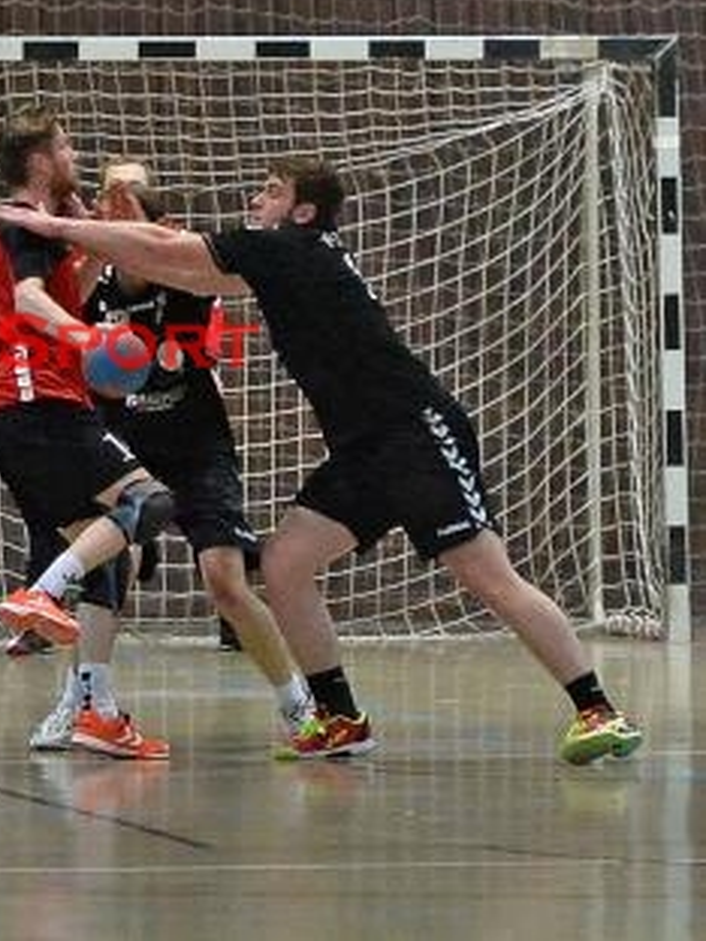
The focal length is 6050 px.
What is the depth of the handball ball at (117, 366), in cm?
1778.1
